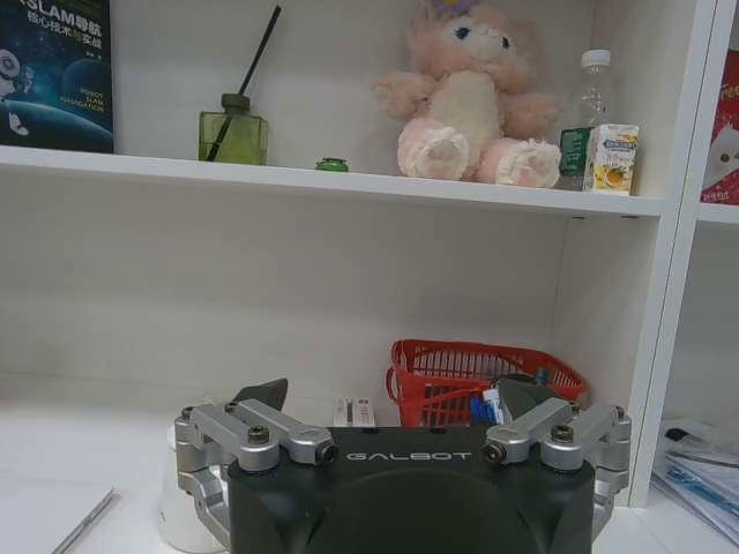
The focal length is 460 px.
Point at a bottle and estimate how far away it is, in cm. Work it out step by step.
Pixel: (243, 144)
Edges: (199, 127), (266, 130)
Span in pixels = sqrt((266 - 199)**2 + (130 - 127)**2) = 67 px
Physical span ~ 9.6 cm
Distance = focal length * physical span / span in pixels = 460 * 9.6 / 67 = 65.9 cm
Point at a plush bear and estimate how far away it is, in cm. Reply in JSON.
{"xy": [476, 124], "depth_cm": 55.7}
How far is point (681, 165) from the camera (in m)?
0.458
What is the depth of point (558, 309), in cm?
70.4
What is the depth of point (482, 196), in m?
0.464
